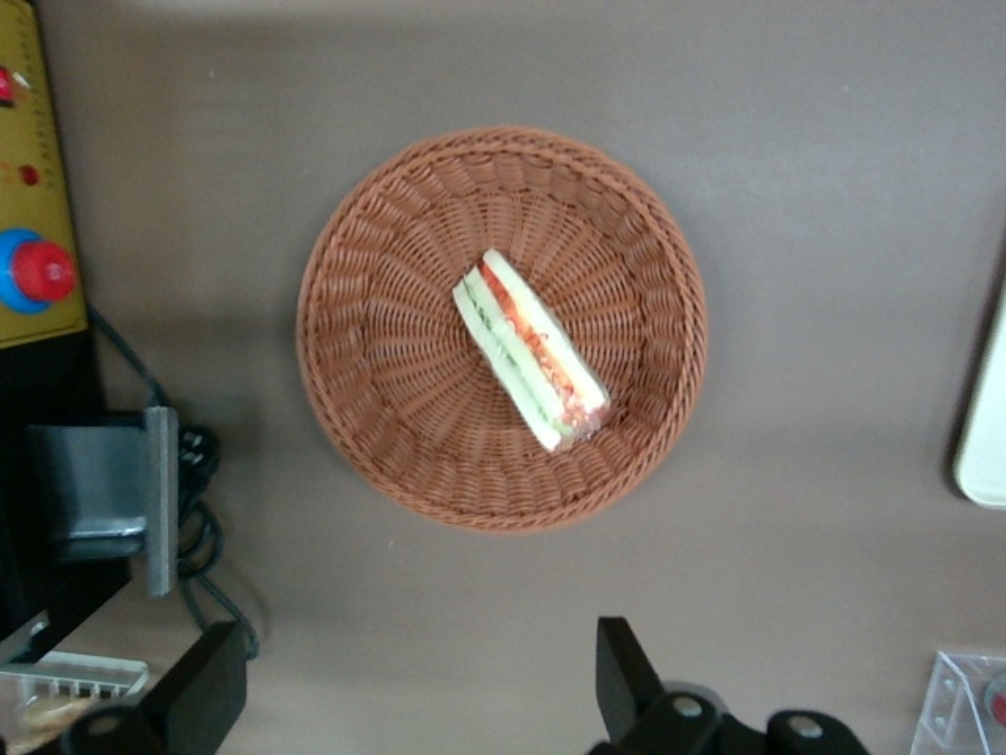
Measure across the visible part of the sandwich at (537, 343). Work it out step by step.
Physical size ≈ 5.2 cm
Opposite edges: (496, 373), (560, 328)
Apparent size = sqrt((560 - 496)^2 + (373 - 328)^2) = 78 px
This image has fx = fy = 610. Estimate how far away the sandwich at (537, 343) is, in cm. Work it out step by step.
Distance from the camera = focal length * physical size / apparent size = 610 * 5.2 / 78 = 40.7 cm
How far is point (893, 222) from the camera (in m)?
0.456
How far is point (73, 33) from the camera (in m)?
0.447
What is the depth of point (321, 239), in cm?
42.3
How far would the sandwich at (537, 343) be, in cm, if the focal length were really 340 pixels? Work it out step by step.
Distance from the camera = focal length * physical size / apparent size = 340 * 5.2 / 78 = 22.7 cm
